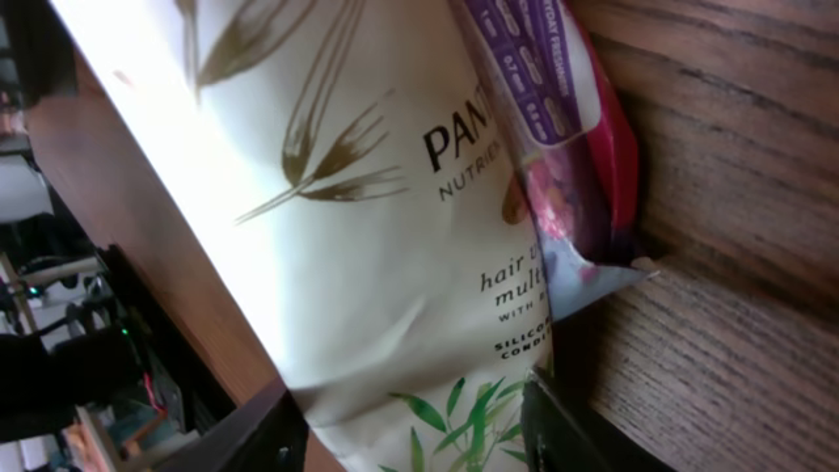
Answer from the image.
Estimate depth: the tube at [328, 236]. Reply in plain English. Close to 2.8 inches.
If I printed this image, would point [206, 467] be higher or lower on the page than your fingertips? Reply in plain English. Point [206, 467] is lower in the image.
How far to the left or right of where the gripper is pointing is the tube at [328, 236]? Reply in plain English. For the tube at [328, 236]: 0.6 inches left.
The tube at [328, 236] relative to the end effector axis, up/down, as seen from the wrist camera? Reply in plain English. 1.6 inches up in the wrist view.
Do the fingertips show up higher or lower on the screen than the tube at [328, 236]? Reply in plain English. The fingertips are lower in the image.
